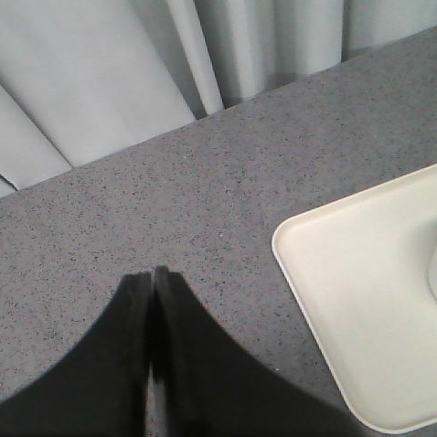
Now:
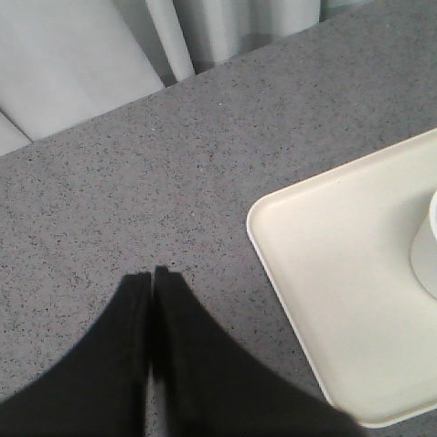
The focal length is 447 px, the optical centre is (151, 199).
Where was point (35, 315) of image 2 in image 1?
[72, 325]
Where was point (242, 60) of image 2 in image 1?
[268, 96]
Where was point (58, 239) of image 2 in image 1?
[96, 256]
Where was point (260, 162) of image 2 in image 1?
[285, 188]
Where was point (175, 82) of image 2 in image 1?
[205, 116]
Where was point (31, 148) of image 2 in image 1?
[72, 173]
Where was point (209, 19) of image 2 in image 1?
[238, 59]
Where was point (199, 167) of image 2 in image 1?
[228, 192]
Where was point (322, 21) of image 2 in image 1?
[343, 61]
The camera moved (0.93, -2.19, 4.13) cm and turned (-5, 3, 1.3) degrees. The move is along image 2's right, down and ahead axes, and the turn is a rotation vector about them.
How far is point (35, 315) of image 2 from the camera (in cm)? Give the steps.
Same point in image 1: (72, 325)
Lens distortion: small
Corrected for the turn = (72, 325) rotated by (5, -3, -1.3) degrees = (52, 287)
Disparity in y = 287 - 315 = -28 px
Pixels from centre = 287 - 199 = 88 px
Depth = (focal length × move down - pixels from centre × move ahead) / disparity = (447 × (-2.19) - 88 × 4.13) / (-28) = (-978.93 - 363.44) / (-28) = -1342.37 / (-28) = 47.9 cm
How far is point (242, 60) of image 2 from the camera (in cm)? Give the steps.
Same point in image 1: (268, 96)
Lens distortion: small
Corrected for the turn = (268, 96) rotated by (5, -3, -1.3) degrees = (243, 53)
Disparity in y = 53 - 60 = -7 px, too small to triangulate
Depth ≈ 56.9 cm
